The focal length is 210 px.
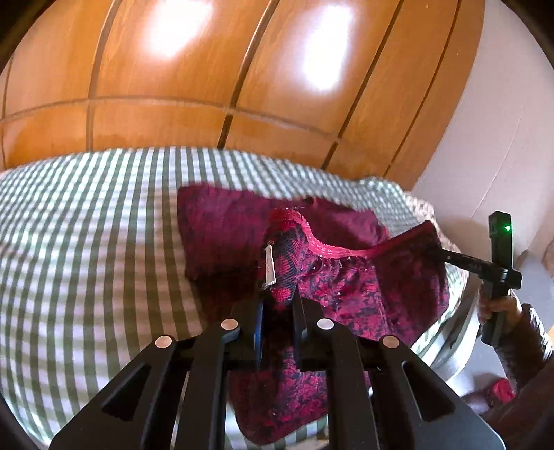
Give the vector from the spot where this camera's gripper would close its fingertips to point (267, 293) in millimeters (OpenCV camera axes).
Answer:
(-3, -5, -33)

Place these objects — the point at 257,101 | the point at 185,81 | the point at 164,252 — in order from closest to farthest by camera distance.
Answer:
the point at 164,252 < the point at 185,81 < the point at 257,101

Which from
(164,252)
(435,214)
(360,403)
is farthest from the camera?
(435,214)

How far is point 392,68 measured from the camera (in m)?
0.51

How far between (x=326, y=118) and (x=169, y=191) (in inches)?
21.39

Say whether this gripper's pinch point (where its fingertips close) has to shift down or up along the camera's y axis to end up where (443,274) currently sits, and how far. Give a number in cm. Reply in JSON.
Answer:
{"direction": "down", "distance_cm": 3.7}

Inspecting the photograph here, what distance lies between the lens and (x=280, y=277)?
10.2cm

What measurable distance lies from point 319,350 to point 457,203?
131.0cm

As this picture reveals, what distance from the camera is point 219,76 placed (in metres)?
0.43

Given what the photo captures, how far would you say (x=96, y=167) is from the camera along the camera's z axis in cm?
33.0

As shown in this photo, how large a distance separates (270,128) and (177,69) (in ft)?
1.07

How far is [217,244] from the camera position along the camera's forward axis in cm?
25.4

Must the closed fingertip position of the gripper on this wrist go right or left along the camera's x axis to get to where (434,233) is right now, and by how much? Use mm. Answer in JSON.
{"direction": "right", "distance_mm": 266}

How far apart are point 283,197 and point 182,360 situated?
1.461 ft

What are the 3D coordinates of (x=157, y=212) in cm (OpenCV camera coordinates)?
(-19.5, -2.9, 31.4)

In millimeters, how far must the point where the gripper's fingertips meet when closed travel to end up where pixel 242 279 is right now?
115

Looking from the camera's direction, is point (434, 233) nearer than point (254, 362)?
No

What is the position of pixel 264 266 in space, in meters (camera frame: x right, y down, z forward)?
(-0.005, 0.018, 0.107)

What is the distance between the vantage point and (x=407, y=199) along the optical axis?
33.45 inches

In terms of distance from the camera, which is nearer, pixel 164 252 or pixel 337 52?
pixel 164 252

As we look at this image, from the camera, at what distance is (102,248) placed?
222 mm

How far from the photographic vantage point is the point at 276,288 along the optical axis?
0.10 m

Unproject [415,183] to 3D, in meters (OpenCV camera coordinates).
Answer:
(0.871, -0.287, 1.088)

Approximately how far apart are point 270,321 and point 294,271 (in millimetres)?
28

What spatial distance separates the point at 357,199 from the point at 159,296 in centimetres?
61.9

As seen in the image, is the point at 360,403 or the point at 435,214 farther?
the point at 435,214

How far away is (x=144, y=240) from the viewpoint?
265 millimetres
